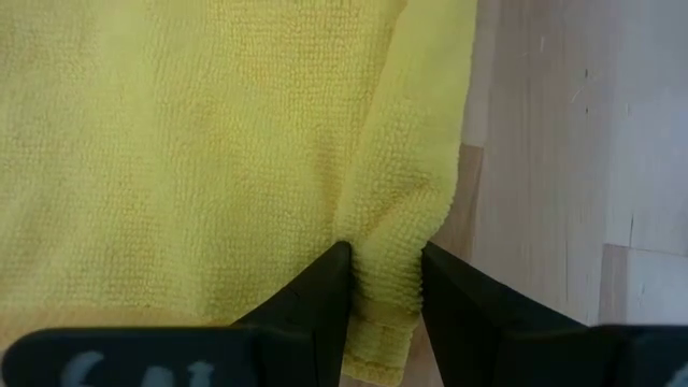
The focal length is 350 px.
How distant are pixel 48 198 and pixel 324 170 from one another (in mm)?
86

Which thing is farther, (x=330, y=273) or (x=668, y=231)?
(x=668, y=231)

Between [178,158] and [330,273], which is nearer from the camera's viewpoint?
[330,273]

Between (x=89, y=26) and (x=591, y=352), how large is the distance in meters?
0.154

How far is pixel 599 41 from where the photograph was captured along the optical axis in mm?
118

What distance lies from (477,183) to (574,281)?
43 mm

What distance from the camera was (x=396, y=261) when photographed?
0.306 feet

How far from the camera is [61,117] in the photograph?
0.111m

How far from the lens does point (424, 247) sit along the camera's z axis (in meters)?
0.099

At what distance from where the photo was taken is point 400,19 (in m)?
0.106

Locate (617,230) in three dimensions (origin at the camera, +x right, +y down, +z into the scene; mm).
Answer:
(88, 11, 112)

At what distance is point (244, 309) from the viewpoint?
0.334ft

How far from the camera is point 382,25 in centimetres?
10.9

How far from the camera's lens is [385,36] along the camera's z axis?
10.9 cm

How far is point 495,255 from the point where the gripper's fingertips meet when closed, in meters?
0.037

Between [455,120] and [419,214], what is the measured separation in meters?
0.031

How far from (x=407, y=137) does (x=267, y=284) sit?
0.059 m

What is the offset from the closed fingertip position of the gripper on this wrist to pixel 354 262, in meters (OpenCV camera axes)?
(-0.008, -0.001, -0.011)

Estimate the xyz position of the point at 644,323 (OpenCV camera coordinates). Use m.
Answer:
(0.094, 0.040, 0.109)

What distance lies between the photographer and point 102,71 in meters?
0.112

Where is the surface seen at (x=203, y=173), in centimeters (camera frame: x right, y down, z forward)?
(-4.4, -0.7, 10.5)

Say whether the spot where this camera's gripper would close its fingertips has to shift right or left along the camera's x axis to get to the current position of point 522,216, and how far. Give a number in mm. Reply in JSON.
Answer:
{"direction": "right", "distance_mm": 46}

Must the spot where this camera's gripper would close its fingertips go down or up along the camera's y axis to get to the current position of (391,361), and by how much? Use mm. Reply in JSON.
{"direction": "down", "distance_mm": 28}

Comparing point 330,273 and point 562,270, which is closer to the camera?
point 330,273
